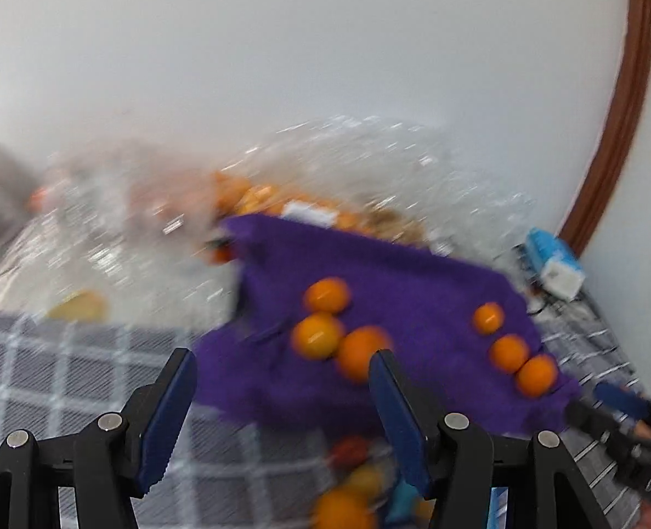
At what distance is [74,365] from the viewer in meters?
0.171

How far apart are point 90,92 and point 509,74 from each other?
62.3 cm

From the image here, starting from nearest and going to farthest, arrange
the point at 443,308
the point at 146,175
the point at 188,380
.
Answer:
1. the point at 188,380
2. the point at 146,175
3. the point at 443,308

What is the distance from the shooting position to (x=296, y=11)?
332 mm

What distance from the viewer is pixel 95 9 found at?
10.08 inches

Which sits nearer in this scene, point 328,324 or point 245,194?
point 328,324

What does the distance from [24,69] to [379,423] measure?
1.903ft

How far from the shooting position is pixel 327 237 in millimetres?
352

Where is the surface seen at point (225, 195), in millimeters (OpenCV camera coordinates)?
(-113, -79, 369)

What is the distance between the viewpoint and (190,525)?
0.423 feet

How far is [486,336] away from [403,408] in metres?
0.301

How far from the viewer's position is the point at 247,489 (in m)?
0.160

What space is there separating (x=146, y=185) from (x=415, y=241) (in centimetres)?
30.6

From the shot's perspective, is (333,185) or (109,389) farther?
(333,185)

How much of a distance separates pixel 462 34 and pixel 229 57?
1.093ft

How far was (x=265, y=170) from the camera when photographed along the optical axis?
374 mm

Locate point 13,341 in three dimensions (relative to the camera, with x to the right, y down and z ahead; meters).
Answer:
(-0.213, 0.054, 0.154)

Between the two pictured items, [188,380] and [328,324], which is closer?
[188,380]

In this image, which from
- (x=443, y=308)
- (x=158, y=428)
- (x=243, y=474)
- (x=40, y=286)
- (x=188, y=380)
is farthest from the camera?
(x=443, y=308)

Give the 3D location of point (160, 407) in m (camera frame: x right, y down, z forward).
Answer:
(-0.041, 0.037, 0.073)

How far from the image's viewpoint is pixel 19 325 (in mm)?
163

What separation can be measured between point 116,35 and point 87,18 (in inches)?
2.14

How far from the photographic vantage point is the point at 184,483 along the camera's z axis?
147 millimetres
